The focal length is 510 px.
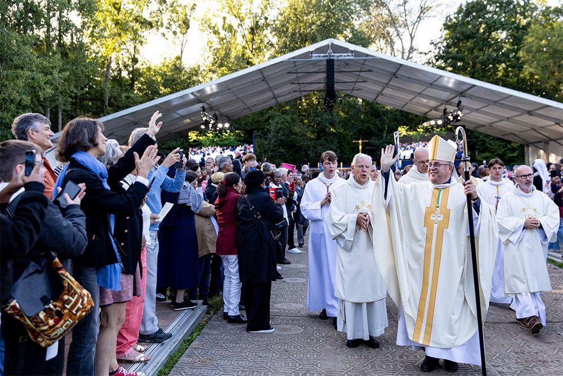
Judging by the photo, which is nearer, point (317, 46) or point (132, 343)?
point (132, 343)

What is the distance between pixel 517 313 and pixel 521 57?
3445cm

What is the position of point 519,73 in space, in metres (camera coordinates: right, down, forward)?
(17.07, -8.18, 36.28)

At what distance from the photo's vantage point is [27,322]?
254 centimetres

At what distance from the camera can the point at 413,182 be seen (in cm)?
532

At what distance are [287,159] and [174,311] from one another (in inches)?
1117

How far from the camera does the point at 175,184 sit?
5711mm

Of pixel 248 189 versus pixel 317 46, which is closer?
pixel 248 189

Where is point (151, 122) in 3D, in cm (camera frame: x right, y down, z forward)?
(-98, -50, 383)

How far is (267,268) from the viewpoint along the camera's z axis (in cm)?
589

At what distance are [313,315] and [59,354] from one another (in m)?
4.37

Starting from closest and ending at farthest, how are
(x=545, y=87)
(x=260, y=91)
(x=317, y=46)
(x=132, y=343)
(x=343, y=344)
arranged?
(x=132, y=343) → (x=343, y=344) → (x=317, y=46) → (x=260, y=91) → (x=545, y=87)

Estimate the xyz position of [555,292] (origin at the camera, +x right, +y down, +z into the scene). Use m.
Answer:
(4.33, 1.65, 8.01)

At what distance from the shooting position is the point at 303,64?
17.5m

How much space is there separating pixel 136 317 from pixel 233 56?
33456mm

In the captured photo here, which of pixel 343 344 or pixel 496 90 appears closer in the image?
pixel 343 344

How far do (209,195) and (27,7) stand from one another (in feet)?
71.5

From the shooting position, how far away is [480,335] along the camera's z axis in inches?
178

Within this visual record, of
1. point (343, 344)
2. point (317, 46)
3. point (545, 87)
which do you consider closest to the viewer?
point (343, 344)

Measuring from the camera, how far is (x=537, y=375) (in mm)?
4652

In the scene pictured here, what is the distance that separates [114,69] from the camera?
36.2 metres

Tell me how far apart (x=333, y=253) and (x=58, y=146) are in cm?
422

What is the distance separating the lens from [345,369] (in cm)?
480
